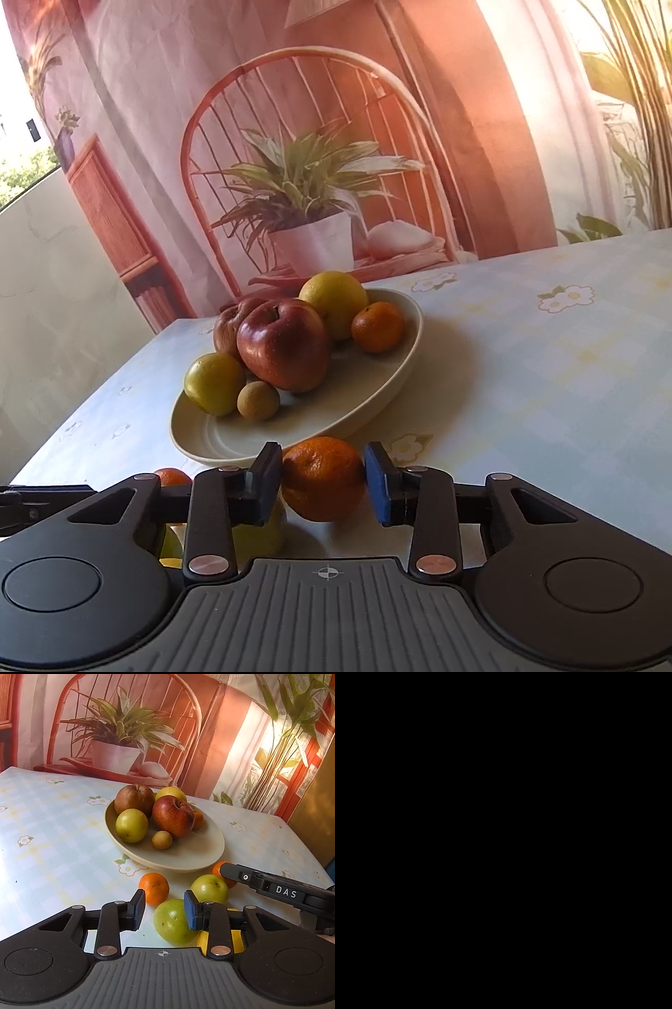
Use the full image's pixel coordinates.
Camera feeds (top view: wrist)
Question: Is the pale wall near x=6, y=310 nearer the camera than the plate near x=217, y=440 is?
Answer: no

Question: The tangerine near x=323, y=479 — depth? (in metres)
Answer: The distance from the camera to the tangerine near x=323, y=479 is 0.123 m.

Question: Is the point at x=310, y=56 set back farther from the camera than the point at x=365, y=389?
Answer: yes

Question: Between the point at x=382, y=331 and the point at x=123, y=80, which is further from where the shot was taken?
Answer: For the point at x=123, y=80 versus the point at x=382, y=331, the deeper object is the point at x=123, y=80.

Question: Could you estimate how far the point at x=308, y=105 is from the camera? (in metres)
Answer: The point at x=308, y=105 is at a depth of 0.424 m.

